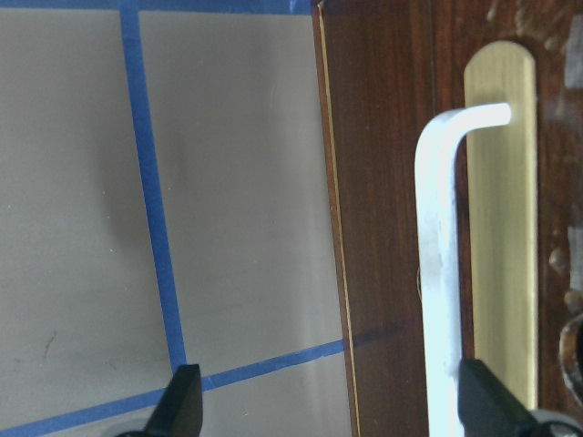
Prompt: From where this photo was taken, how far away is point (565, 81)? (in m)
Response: roughly 0.131 m

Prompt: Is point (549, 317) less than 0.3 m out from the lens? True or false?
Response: true

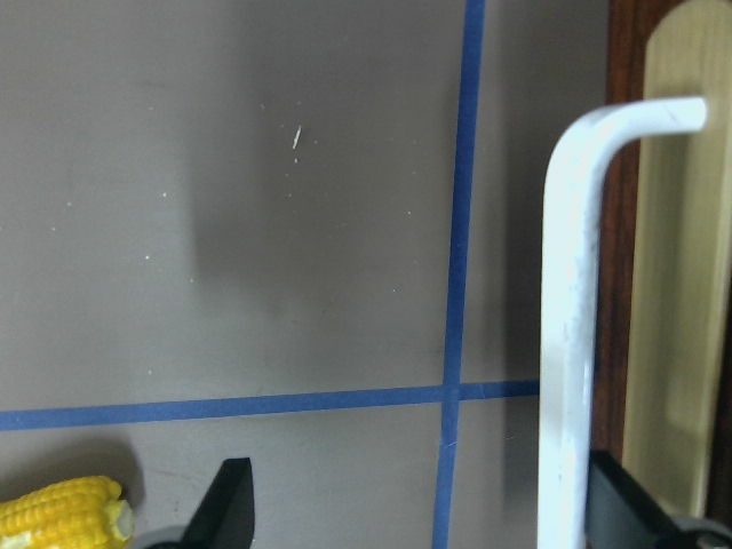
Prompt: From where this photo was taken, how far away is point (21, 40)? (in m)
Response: roughly 0.216 m

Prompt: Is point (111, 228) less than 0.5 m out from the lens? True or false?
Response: true

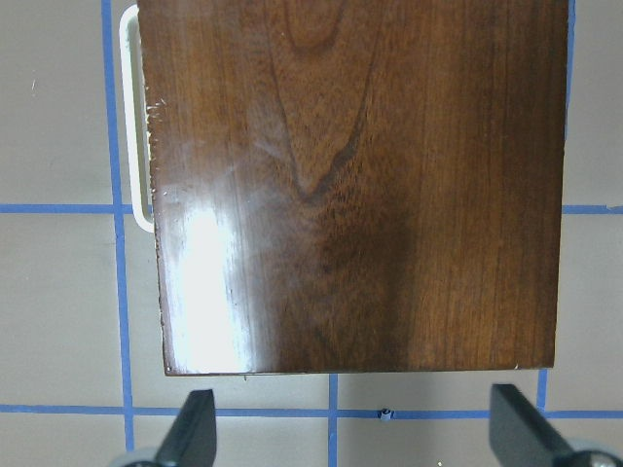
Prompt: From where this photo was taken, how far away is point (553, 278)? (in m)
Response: roughly 0.288 m

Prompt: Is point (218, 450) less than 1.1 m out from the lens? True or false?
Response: true

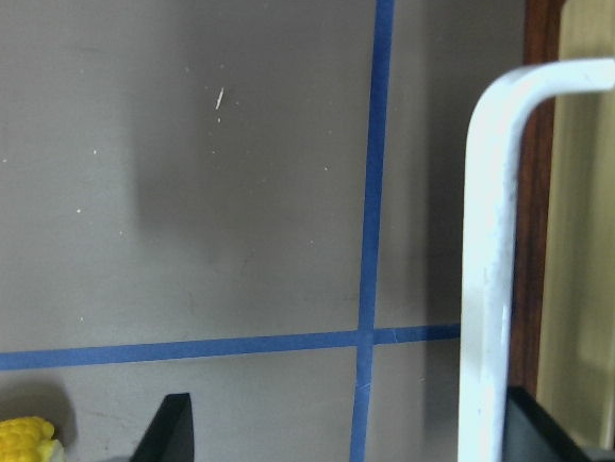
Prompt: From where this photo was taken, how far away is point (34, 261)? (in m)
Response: roughly 0.242 m

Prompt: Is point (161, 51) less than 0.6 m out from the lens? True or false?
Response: true

